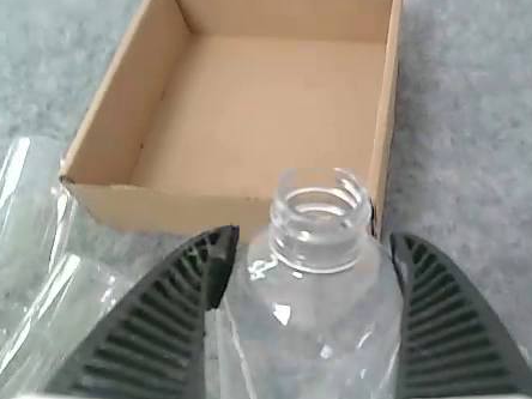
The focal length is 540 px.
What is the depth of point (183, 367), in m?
0.088
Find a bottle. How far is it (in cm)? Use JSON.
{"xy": [290, 334], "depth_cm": 12.2}
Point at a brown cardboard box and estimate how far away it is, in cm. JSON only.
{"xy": [242, 77], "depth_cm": 36.7}
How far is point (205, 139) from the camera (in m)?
0.340
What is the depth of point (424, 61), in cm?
36.8
